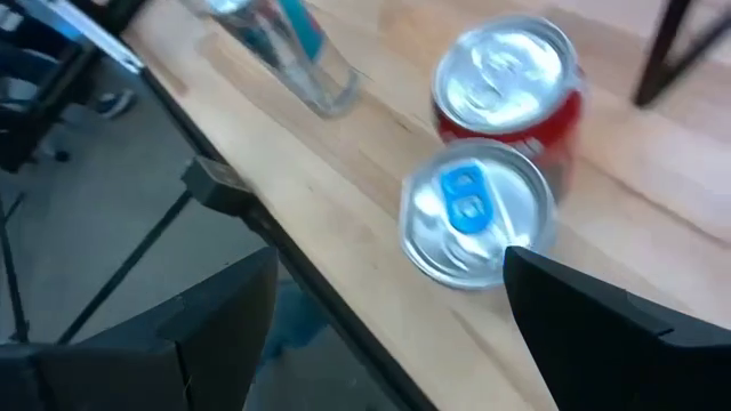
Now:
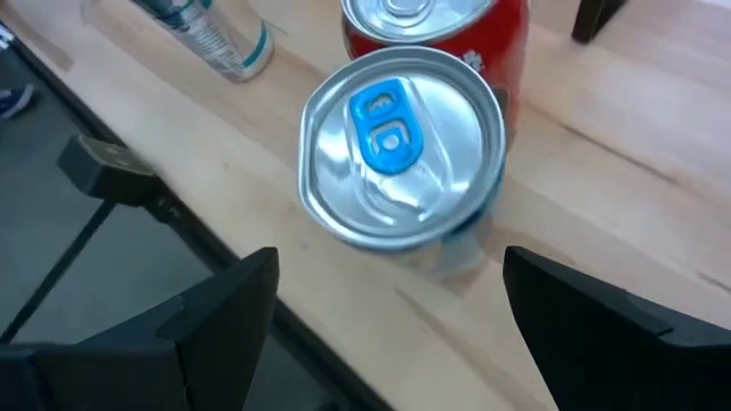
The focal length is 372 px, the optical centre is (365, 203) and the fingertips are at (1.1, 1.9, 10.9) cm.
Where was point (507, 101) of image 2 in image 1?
[563, 171]
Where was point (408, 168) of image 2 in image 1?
[480, 230]
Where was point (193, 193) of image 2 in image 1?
[281, 210]
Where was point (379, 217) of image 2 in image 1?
[457, 262]
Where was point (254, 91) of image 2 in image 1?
[339, 128]
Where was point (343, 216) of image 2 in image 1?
[430, 258]
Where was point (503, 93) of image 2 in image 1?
[559, 167]
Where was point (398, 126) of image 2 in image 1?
[475, 199]
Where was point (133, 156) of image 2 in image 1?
[234, 174]
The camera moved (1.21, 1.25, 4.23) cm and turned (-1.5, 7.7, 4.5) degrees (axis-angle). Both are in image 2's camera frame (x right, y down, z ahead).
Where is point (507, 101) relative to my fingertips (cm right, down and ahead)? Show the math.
Match in image 1: (563, 171)
Lens distortion: small
Without the rotation = (563, 171) rotated by (1.5, -7.7, -4.5) degrees = (500, 151)
Shift in y = 151 - 101 = 50 px
Pixels from centre = 151 - 203 = -52 px
Depth = (focal length × move down - pixels from centre × move ahead) / shift = (372 × 1.25 - (-52) × 4.23) / 50 = (465 - (-219.96)) / 50 = 684.96 / 50 = 13.7 cm
Right of the camera = (x - centre x) × depth / focal length = (507 - 365) × 13.7 / 372 = 5.2 cm
Down from the camera = (y - centre y) × depth / focal length = (101 - 203) × 13.7 / 372 = -3.8 cm
Offset = (right, down, depth) - fingertips = (5.2, -3.8, 13.7) - (1.1, 1.9, 10.9) = (4.1, -5.7, 2.8) cm
Between the fingers? no
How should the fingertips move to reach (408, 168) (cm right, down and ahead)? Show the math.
Match in image 1: (480, 230)
Lens distortion: small
Without the rotation = (480, 230) rotated by (1.5, -7.7, -4.5) degrees = (428, 213)
Shift in y = 213 - 168 = 45 px
Pixels from centre = 213 - 203 = 10 px
Depth = (focal length × move down - pixels from centre × move ahead) / shift = (372 × 1.25 - 10 × 4.23) / 45 = (465 - 42.3) / 45 = 422.7 / 45 = 9.4 cm
Right of the camera = (x - centre x) × depth / focal length = (408 - 365) × 9.4 / 372 = 1.1 cm
Down from the camera = (y - centre y) × depth / focal length = (168 - 203) × 9.4 / 372 = -0.9 cm
Offset = (right, down, depth) - fingertips = (1.1, -0.9, 9.4) - (1.1, 1.9, 10.9) = (0.0, -2.8, -1.5) cm
Between the fingers? no
